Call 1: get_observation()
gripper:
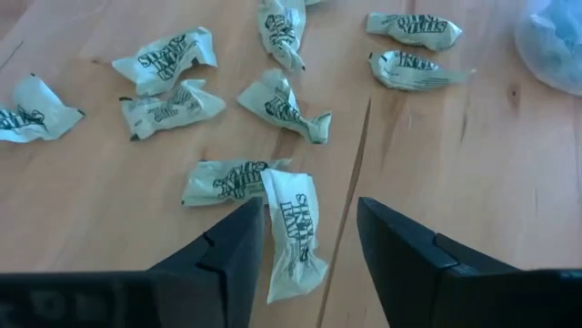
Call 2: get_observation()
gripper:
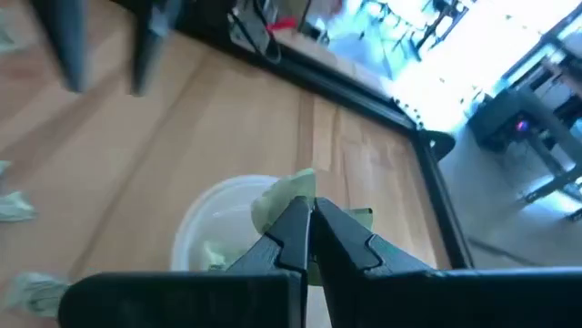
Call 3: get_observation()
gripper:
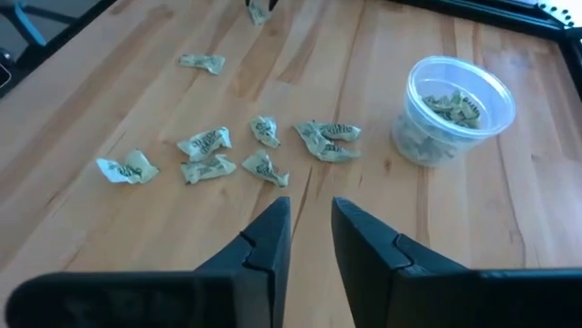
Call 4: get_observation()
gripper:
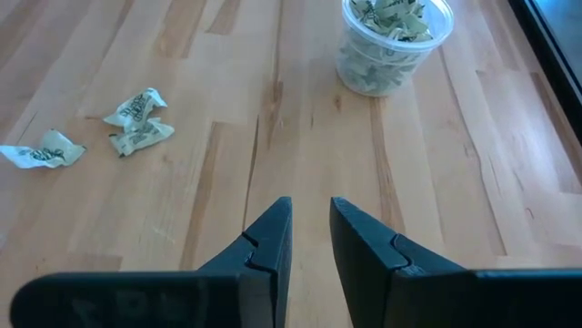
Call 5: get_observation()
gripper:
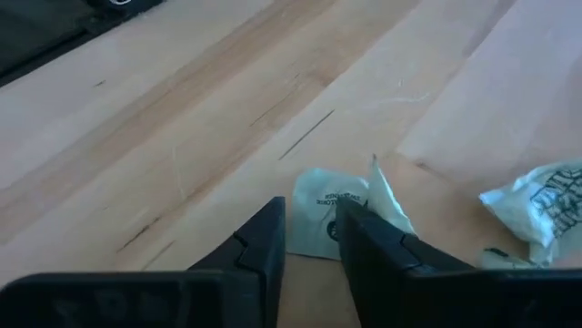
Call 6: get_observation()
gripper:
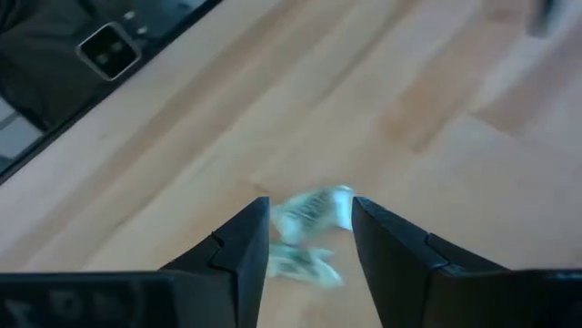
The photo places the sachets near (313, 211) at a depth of 19.4cm.
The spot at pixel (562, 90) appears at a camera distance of 20.3cm.
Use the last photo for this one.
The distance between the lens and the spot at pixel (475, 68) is 22.5cm.
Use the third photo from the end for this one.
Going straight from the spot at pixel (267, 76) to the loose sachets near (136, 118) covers 14.0cm.
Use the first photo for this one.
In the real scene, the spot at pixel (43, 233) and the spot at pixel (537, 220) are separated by 24.4cm, point to point.
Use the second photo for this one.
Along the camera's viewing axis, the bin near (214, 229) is 16.1cm out.
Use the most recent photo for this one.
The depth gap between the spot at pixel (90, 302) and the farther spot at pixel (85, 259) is 18.6cm.
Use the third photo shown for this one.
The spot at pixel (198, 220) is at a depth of 28.0cm.
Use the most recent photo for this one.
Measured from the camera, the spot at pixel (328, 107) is 23.7cm away.
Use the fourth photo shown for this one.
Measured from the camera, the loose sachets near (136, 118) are 28.0cm away.
